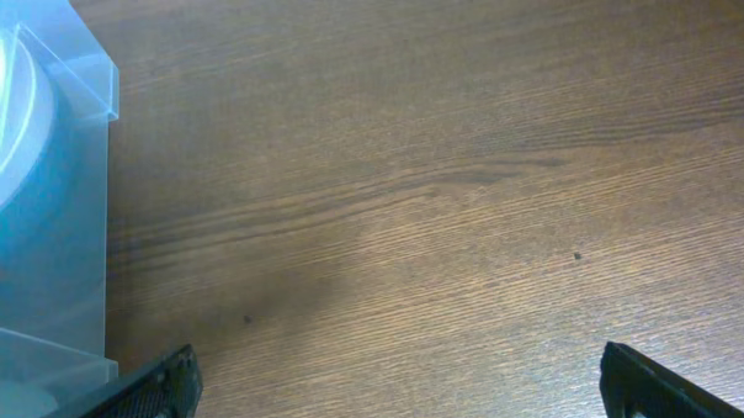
by how far is the container @ x=58, y=72 above or below the gripper axis in the wrist cam image
Give it in cm. Number only. Use signs: + is down.

-5.1

